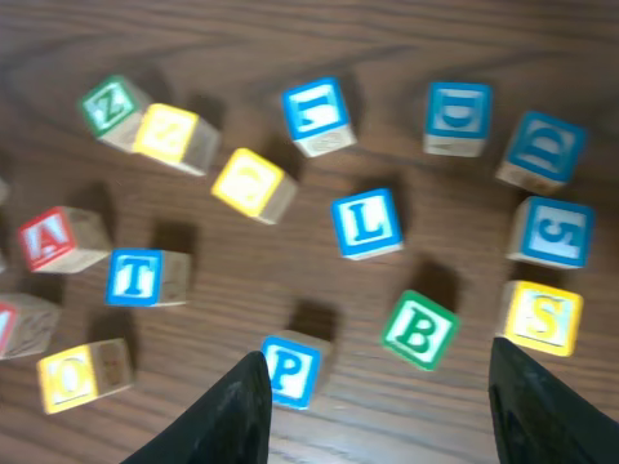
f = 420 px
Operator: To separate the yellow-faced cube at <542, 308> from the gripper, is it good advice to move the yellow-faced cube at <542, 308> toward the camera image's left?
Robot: no
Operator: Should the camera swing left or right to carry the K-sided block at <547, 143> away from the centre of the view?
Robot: left
